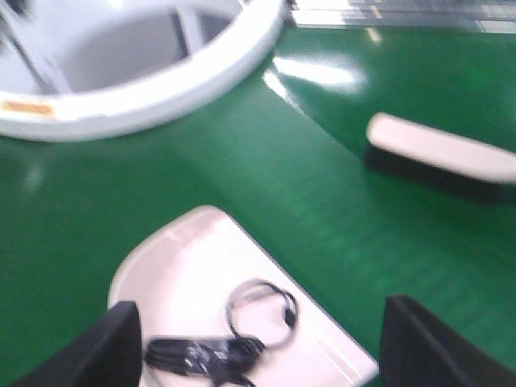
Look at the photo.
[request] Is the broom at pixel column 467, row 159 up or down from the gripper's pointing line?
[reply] down
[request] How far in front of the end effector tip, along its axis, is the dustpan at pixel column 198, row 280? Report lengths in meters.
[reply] 0.315 m
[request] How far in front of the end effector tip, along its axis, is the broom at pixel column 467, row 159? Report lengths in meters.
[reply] 0.349 m
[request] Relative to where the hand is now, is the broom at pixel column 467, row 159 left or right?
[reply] right
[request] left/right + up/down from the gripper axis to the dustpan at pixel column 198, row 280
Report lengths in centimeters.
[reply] 5.7 cm to the left / 16.8 cm down
